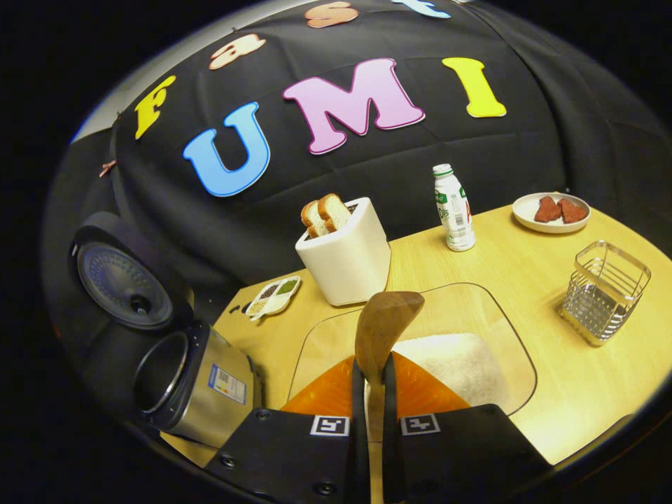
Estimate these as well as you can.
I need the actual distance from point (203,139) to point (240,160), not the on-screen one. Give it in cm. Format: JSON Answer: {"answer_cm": 19.8}
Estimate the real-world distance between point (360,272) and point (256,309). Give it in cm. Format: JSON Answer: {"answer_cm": 31.3}
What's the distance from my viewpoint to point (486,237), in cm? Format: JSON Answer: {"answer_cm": 44.0}
